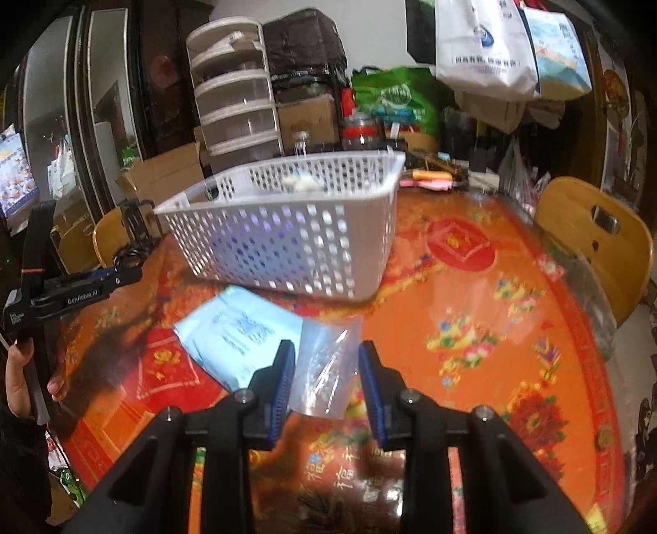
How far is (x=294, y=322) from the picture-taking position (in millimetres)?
219

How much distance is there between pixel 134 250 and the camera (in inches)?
18.30

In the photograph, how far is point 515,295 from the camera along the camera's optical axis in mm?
236

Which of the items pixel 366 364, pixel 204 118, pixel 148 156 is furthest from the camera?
pixel 148 156

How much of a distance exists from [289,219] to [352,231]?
0.178 ft

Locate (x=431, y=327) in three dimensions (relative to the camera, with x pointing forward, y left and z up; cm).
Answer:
(22.6, -10.2, -4.4)

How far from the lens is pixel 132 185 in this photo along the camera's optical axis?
0.436 metres

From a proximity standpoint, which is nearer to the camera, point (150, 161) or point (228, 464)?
point (228, 464)

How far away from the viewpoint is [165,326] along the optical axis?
27.7cm

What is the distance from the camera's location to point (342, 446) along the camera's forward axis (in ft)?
0.498

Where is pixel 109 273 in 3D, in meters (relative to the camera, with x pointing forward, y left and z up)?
(0.190, 0.223, 0.009)

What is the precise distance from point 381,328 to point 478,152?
58.5 cm

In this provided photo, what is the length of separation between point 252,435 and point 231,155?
0.743 metres

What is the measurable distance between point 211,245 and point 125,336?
192mm

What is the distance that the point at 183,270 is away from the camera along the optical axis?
38.8cm

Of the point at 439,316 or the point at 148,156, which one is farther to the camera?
the point at 148,156

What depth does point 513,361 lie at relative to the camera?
0.174 m
